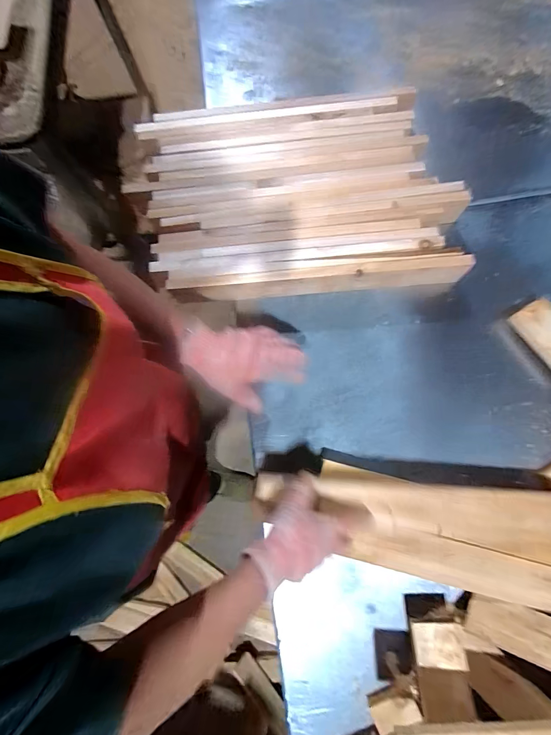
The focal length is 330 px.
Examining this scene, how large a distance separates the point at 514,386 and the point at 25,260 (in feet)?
2.368

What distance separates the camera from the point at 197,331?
458 mm

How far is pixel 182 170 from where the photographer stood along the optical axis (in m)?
0.650

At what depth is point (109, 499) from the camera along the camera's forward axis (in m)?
0.242

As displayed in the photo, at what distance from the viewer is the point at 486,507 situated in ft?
1.636

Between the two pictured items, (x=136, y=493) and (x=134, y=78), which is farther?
(x=134, y=78)

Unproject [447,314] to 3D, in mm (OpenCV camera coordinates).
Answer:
(328, -102, 631)

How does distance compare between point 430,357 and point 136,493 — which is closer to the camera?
point 136,493

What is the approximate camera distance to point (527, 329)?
587 millimetres

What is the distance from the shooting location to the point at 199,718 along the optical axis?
1326 mm

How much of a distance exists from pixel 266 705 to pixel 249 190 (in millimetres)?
1522

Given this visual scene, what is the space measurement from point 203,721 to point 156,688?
1515 mm

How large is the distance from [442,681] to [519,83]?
1154 mm

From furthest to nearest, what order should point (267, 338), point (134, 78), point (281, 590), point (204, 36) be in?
1. point (134, 78)
2. point (204, 36)
3. point (281, 590)
4. point (267, 338)

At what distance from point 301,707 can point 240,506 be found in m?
0.788

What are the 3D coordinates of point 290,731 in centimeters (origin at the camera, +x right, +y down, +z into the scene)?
(2.5, 58.7, 53.3)

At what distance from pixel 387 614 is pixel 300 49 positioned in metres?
1.194

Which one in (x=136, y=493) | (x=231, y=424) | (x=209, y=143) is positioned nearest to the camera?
(x=136, y=493)

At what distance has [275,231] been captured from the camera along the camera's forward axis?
23.72 inches

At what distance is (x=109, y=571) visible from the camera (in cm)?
24.6

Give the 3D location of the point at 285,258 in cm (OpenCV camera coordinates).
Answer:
(1.8, -19.5, 59.1)

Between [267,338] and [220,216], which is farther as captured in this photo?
[220,216]

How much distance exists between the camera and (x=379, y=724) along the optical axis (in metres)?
0.511
